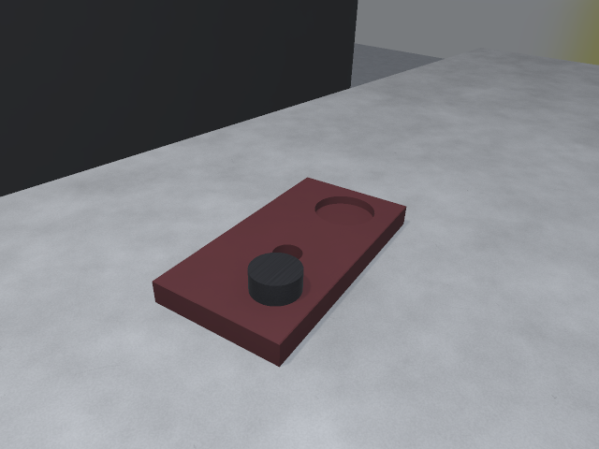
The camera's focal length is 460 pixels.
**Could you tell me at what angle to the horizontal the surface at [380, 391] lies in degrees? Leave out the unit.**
0

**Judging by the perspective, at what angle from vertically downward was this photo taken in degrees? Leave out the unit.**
59

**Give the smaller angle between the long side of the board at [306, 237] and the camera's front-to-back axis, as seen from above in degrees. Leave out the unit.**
31

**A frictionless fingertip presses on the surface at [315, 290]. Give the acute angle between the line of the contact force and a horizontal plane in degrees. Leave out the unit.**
90

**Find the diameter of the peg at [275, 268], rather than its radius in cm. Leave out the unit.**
3

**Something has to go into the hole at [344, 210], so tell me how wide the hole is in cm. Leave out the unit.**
4

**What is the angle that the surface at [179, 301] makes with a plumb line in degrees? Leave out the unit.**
0

